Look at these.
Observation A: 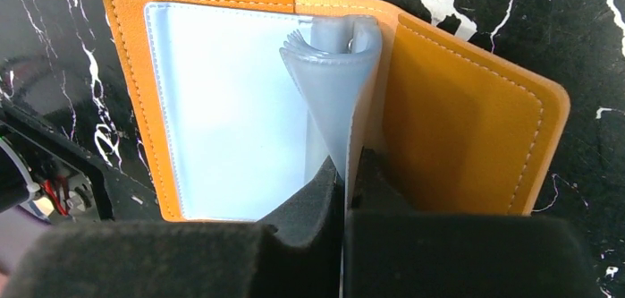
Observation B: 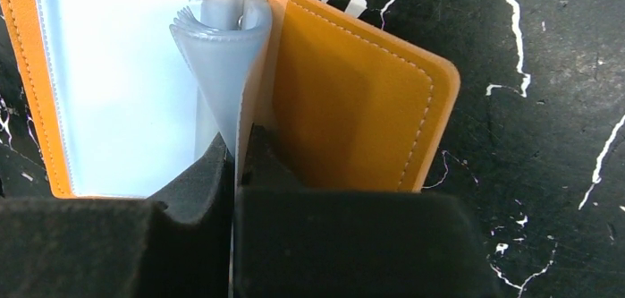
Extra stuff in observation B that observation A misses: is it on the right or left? Right
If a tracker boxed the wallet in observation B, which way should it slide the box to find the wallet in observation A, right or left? Right
